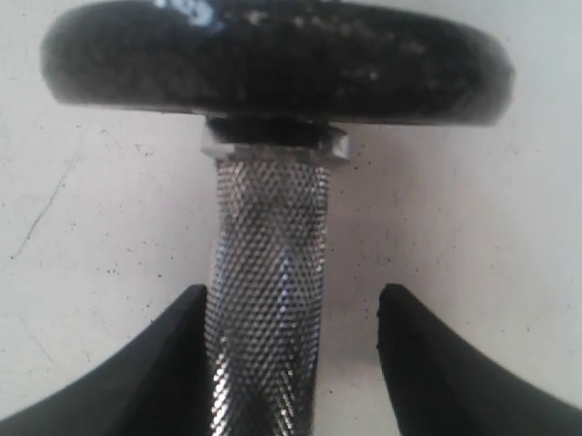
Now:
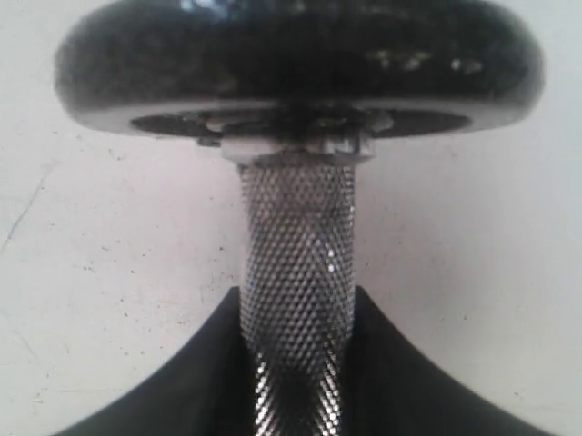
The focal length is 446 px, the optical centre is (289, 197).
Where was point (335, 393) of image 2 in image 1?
moved
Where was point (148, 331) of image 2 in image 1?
hidden
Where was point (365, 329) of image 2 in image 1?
on the gripper
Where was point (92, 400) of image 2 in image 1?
hidden
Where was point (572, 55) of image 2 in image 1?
out of view
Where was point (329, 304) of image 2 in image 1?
moved
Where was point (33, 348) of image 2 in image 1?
[51, 355]
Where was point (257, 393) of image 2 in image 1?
moved
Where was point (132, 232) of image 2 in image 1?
[158, 235]
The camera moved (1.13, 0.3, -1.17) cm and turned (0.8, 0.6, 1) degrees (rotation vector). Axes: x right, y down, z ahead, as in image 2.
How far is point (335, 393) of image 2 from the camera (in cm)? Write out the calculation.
Match in image 1: it moved, so can't triangulate
Depth: about 9.0 cm
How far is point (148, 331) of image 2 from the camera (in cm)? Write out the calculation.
Match in image 1: hidden, so can't triangulate
Depth: about 16.2 cm
